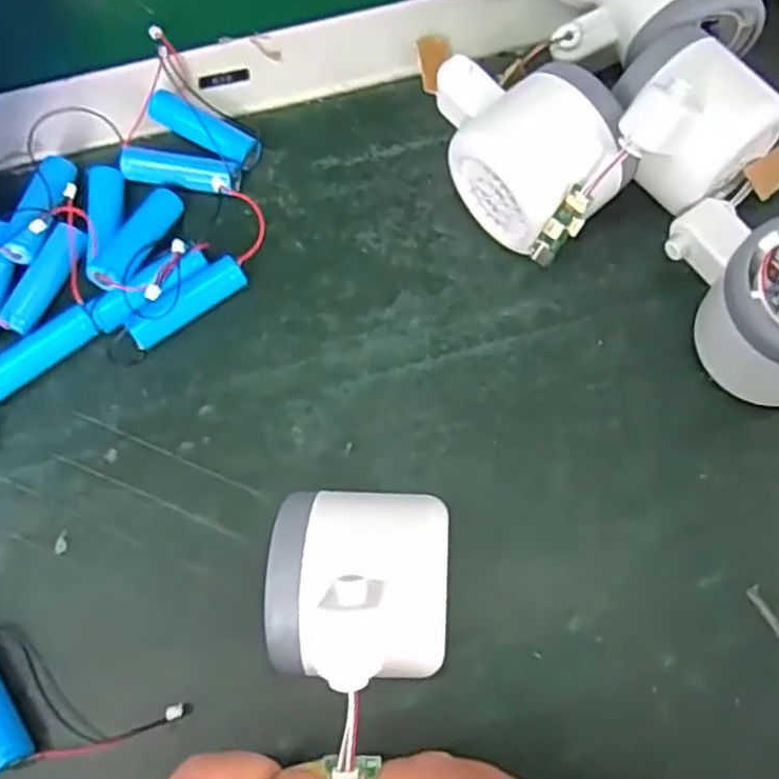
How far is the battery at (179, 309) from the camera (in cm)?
31.9
